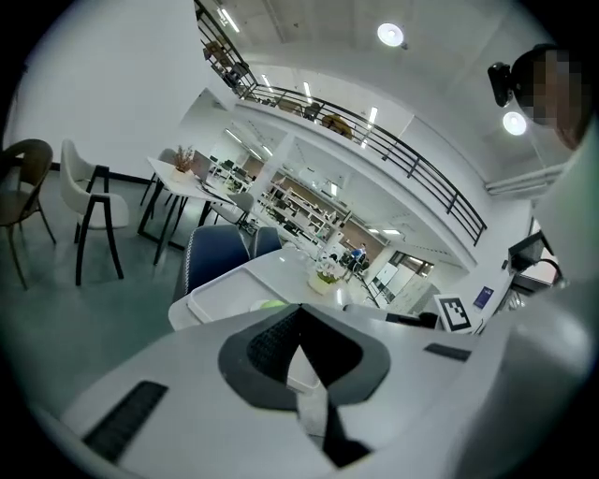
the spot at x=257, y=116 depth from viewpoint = 302 cm.
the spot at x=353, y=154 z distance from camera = 256 cm.
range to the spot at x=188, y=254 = 40 cm.
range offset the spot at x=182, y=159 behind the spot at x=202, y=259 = 32 cm.
